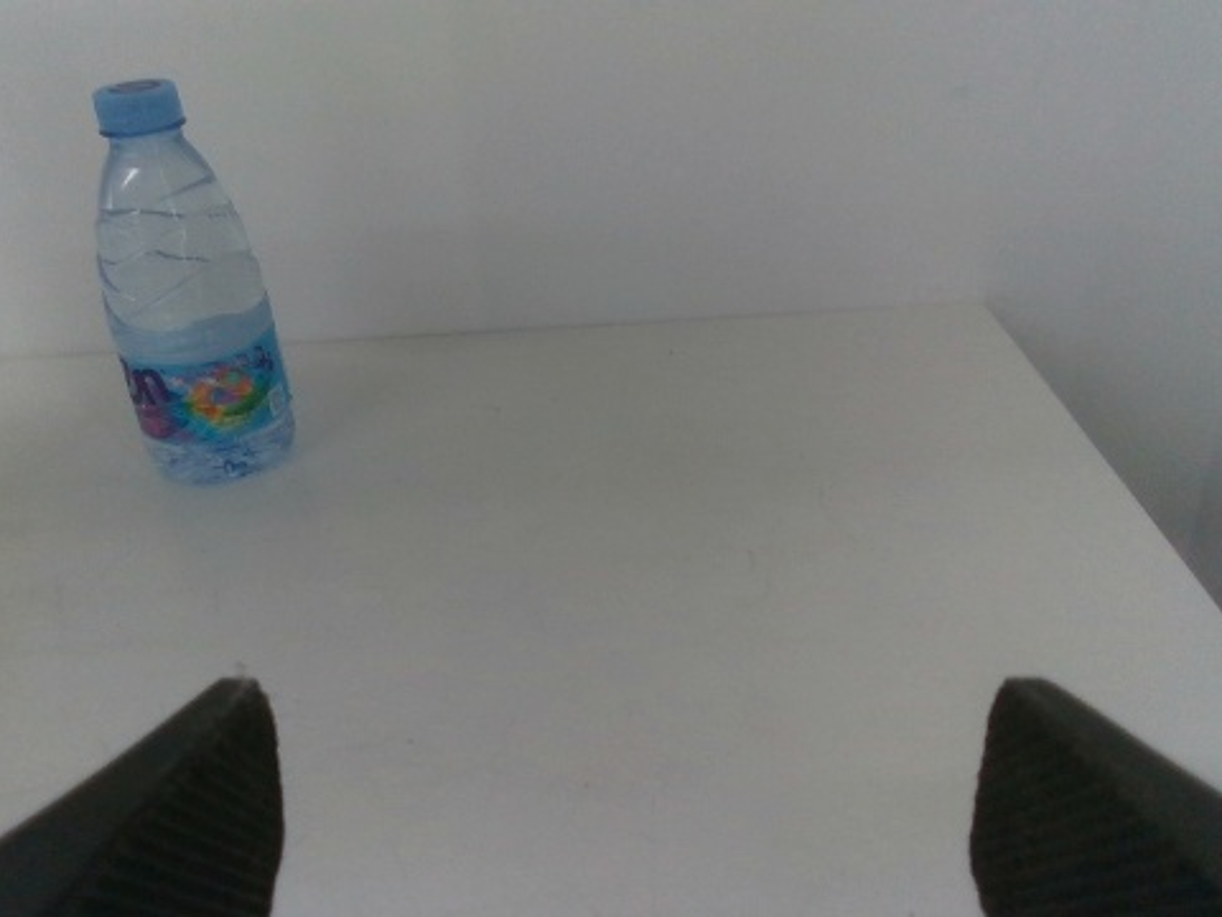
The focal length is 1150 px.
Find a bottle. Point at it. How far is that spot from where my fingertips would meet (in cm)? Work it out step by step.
Where the fingertips would meet: pixel (622, 774), depth ≈ 11.9 cm
Bottle: pixel (187, 296), depth ≈ 47.6 cm
Ahead = object depth − fingertip depth = 47.6 − 11.9 = 35.7 cm
Right of the fingertips ≈ -15.8 cm
Down from the fingertips ≈ -10.1 cm
Distance = √(ahead² + right² + down²) = √(35.7² + (-15.8)² + (-10.1)²) = 40.3 cm
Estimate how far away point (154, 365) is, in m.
0.49
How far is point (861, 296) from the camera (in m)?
0.64
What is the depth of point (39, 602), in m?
0.45
